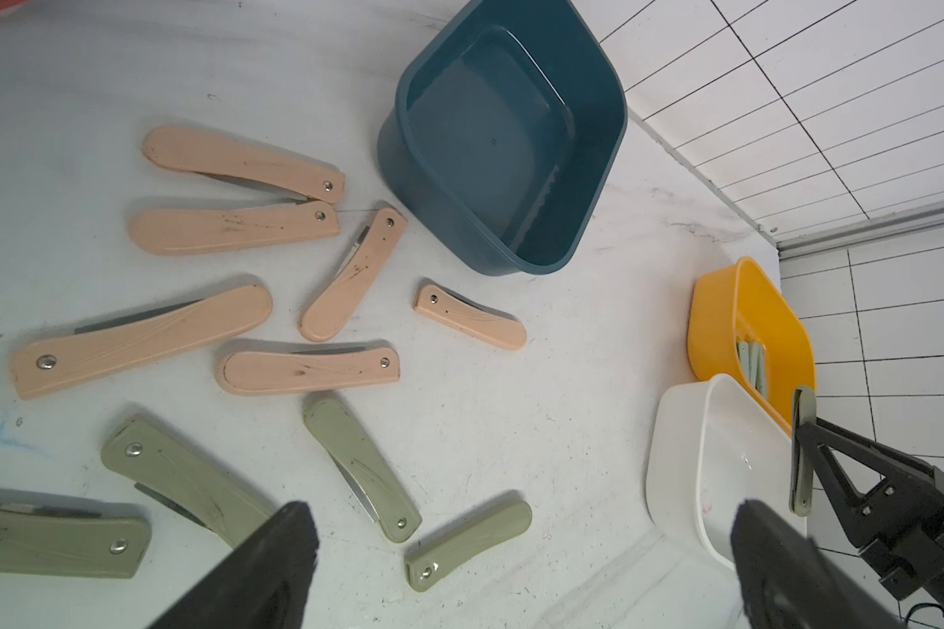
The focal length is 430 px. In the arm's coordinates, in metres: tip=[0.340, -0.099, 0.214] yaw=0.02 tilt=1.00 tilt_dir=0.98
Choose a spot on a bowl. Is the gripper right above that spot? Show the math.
Bowl: at (502, 130)
Going straight down, the gripper lands at: (271, 458)
Offset right in the image: about 0.149 m
Offset up in the image: about 0.251 m
Image right, in the arm's axes = (cos(yaw), sin(yaw)) = (cos(0.02), sin(0.02)) = (1.000, 0.020)
Image up, in the arm's axes = (-sin(yaw), cos(yaw)) = (-0.020, 1.000)
Move = offset right * image right + offset up * image up = 0.149 * (1.000, 0.020) + 0.251 * (-0.020, 1.000) = (0.144, 0.254) m
New position = tip + move = (0.340, -0.099) + (0.144, 0.254) = (0.484, 0.155) m
Distance to move = sqrt(0.144^2 + 0.254^2) = 0.292 m
Lined up (within 0.02 m)? 0.292 >= 0.02, so no
